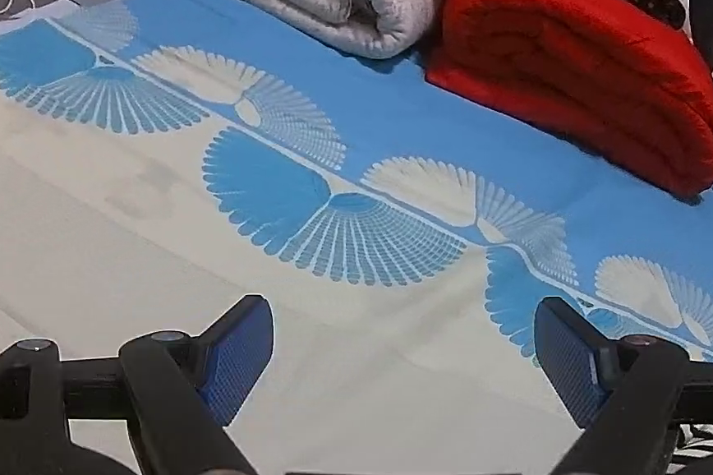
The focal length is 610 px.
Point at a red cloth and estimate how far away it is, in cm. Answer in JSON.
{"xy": [540, 43], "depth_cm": 91.5}
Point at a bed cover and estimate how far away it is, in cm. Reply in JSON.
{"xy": [89, 177], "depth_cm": 45.5}
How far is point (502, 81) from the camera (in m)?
0.973
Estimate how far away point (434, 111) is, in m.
0.883
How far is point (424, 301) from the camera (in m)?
0.511
